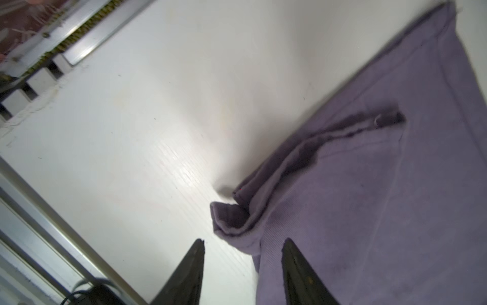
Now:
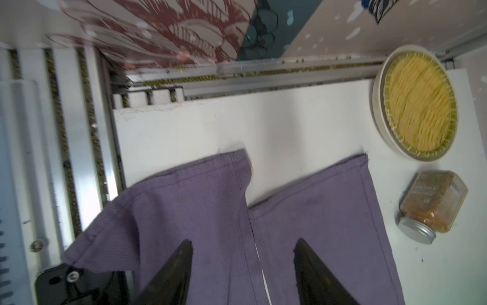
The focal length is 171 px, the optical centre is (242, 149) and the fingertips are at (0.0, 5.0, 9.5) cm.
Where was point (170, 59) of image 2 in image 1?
[24, 9]
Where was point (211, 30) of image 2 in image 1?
out of view
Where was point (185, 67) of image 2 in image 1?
[63, 12]
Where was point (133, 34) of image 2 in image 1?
out of view
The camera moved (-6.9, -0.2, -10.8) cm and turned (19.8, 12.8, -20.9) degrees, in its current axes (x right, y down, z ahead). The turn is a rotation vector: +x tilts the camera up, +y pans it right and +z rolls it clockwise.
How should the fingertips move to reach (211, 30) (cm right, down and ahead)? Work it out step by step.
Match in image 1: out of view, so can't triangulate
Depth by eye ~ 21.6 cm
Right of the camera ~ -3.9 cm
Down from the camera ~ -14.0 cm
Offset = (right, down, depth) - fingertips = (-3.9, -14.0, 21.6) - (0.0, 5.0, 9.5) = (-3.9, -19.0, 12.1) cm
If I closed now, would that point be between the fingertips? no
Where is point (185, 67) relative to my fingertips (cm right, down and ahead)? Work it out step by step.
Match in image 1: (63, 12)
Lens distortion: small
With the camera's turn undone = (63, 12) rotated by (-19.8, -12.8, 20.9) degrees = (83, 17)
Parallax in x = 83 - 185 = -102 px
Pixels from centre = 83 - 242 = -159 px
Depth = (focal length * move right - pixels from centre * move ahead) / parallax = (171 * (-6.9) - (-159) * (-10.8)) / (-102) = (-1179.9 - 1717.2) / (-102) = -2897.1 / (-102) = 28.4 cm
Right of the camera ~ -9.5 cm
Down from the camera ~ -12.7 cm
Offset = (right, down, depth) - fingertips = (-9.5, -12.7, 28.4) - (0.0, 5.0, 9.5) = (-9.5, -17.7, 18.9) cm
If I closed now, would that point be between the fingertips? no
